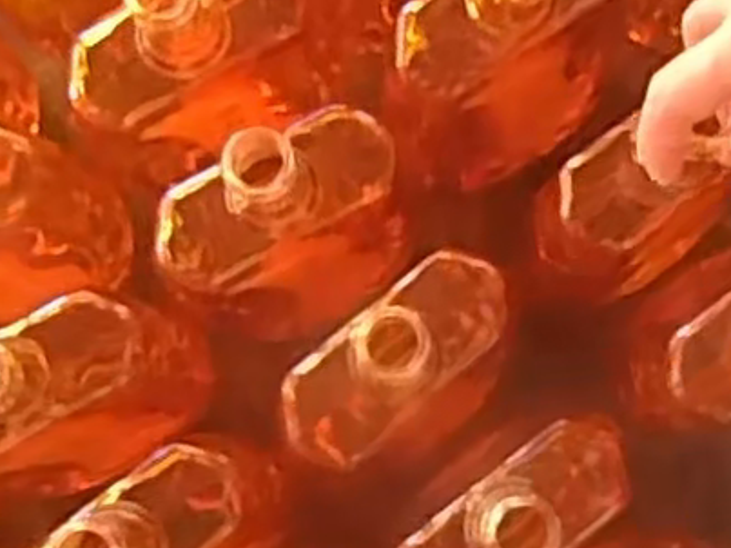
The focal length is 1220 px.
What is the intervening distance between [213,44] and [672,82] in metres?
0.17

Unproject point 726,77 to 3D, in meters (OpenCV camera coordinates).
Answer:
(0.107, -0.058, 0.358)

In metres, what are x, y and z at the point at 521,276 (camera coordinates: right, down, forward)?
(0.070, 0.001, 0.545)

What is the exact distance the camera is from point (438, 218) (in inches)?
22.90

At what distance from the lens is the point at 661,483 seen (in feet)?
1.90

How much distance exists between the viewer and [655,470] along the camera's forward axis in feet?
1.91

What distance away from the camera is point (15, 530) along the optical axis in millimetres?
558

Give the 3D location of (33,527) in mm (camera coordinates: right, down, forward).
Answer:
(-150, 115, 562)

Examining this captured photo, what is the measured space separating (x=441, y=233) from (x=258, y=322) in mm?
96

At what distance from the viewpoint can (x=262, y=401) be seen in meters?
0.58

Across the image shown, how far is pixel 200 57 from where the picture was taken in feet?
1.51

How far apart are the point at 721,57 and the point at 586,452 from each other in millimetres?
166

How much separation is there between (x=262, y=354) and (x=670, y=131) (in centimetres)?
25.3

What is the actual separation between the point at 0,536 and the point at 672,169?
33.9 centimetres

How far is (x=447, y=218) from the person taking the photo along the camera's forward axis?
58.4 centimetres

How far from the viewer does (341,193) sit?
0.51 meters

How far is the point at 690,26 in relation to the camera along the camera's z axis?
0.40 m
